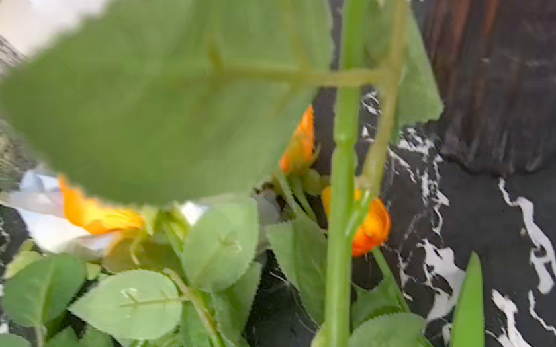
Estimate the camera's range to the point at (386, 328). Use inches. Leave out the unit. 8.5
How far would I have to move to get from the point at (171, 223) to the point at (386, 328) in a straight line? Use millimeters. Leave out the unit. 124
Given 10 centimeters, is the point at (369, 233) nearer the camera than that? no
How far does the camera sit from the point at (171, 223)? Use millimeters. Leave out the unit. 245
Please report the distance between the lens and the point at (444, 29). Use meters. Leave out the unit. 0.193
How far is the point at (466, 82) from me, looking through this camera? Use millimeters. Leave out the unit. 204
